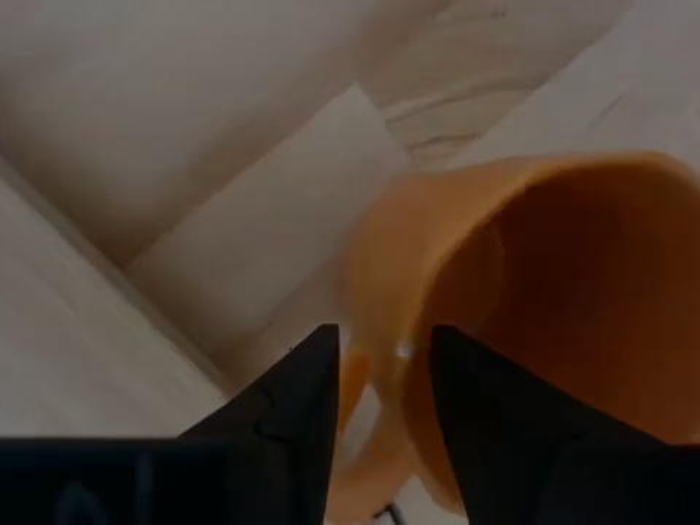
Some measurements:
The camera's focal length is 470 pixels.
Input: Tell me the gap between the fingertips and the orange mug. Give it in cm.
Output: 8.1
